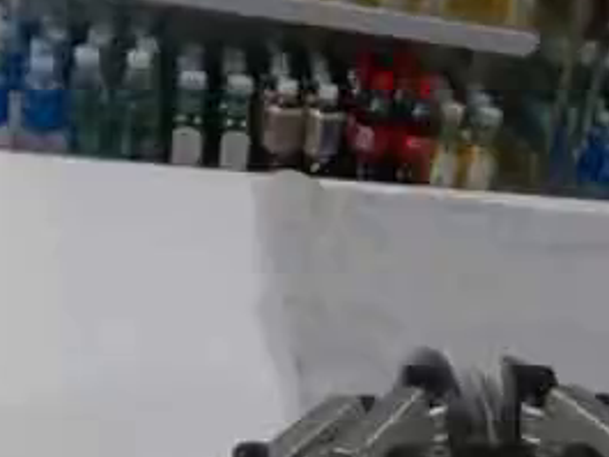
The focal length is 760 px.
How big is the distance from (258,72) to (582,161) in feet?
2.000

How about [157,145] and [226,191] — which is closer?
[226,191]

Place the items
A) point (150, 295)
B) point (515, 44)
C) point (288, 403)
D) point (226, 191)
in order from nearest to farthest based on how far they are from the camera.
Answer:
point (288, 403), point (150, 295), point (226, 191), point (515, 44)

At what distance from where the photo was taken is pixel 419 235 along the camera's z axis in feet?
1.427

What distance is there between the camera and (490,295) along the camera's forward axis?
390 mm

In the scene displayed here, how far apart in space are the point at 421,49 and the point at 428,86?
123 mm

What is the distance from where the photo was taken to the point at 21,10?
131.2 cm

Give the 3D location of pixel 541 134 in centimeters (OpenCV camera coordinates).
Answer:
(40.5, -16.1, 125.0)

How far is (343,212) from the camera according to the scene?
1.455 ft

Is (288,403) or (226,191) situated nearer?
(288,403)

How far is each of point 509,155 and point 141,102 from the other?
2.050 ft

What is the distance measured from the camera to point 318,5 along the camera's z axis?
1129 mm

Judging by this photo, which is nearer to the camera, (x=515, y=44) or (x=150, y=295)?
(x=150, y=295)

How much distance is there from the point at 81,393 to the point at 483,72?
1.195 metres

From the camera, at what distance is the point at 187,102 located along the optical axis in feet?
3.971

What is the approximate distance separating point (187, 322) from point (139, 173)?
0.137 meters

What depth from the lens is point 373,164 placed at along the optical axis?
4.241 feet

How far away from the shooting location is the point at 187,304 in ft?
1.157

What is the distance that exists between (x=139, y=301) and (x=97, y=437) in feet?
0.258

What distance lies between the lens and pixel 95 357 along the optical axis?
31.5 centimetres

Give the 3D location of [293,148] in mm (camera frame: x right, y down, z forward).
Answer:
(-15, -133, 1260)

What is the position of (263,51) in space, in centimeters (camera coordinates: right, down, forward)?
(-6.8, -31.0, 134.2)

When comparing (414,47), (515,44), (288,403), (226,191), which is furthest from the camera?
(414,47)
